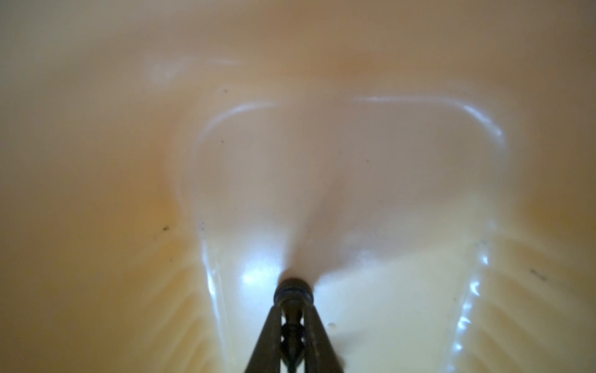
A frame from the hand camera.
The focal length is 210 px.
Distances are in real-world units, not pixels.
1. Measure the point at (386, 260) to the point at (200, 161), straight line.
9.4 centimeters.
2. Find the depth of the point at (200, 161).
8.9 centimeters.
3. When you look at this photo, can you tell me which of the two, the point at (540, 171) or the point at (357, 309), is positioned farther away from the camera that took it?
The point at (357, 309).
4. Distance of the point at (436, 343) from the lens?
11.2 centimeters.
5. How far from the camera would you say the point at (386, 260) is?
9.8 centimeters.
6. Length of the straight line joining the point at (376, 357) and the point at (436, 343)?
3.3 centimeters.
7. What's the camera depth reading for the point at (440, 269)?
9.7 centimeters.
